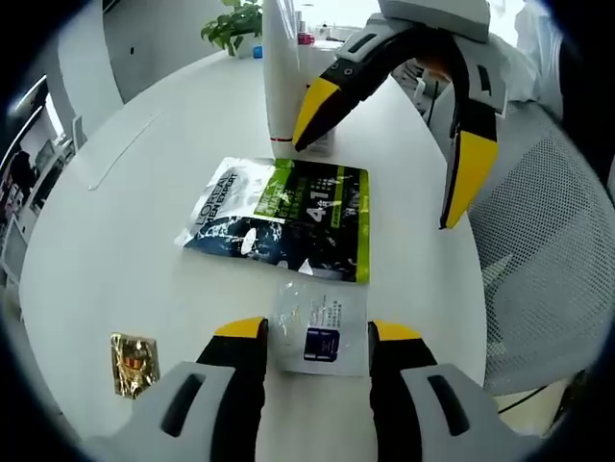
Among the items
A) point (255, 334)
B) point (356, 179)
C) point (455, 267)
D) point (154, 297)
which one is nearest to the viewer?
point (255, 334)

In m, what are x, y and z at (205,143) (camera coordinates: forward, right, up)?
(0.234, -0.146, 0.119)

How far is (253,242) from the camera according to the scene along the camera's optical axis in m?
0.154

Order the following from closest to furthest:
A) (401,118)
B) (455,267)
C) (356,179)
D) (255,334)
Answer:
(255,334), (455,267), (356,179), (401,118)

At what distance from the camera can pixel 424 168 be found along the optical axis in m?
0.215

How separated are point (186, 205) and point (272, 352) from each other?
0.523ft

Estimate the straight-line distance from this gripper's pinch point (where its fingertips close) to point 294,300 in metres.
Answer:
0.015

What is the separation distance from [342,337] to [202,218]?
0.152m

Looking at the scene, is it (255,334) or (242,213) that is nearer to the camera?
(255,334)

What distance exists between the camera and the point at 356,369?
111 millimetres

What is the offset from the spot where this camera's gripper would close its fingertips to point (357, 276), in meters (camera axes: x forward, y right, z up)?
(0.018, 0.036, 0.017)

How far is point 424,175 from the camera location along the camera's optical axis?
20.8 cm

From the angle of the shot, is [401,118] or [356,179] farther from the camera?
[401,118]

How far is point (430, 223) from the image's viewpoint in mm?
173

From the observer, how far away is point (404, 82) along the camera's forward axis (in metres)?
1.577

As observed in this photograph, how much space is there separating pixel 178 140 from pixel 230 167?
15.0 centimetres

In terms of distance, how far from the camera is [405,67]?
152.0 centimetres

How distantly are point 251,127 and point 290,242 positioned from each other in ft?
0.635

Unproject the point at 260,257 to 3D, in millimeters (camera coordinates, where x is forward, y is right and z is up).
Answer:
(148, -38, -20)

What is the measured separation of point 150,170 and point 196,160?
0.274ft

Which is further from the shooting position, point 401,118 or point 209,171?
point 401,118

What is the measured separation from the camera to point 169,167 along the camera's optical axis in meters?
0.212

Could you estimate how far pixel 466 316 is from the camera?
125 millimetres

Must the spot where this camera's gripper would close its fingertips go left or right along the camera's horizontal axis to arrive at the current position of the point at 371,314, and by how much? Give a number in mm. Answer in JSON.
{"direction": "right", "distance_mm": 45}

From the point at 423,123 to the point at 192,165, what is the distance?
369 millimetres

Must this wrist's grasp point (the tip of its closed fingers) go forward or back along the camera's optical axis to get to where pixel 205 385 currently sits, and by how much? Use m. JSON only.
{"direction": "back", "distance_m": 0.079}

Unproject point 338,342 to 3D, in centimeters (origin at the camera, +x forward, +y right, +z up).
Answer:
(12.2, 1.8, -7.5)
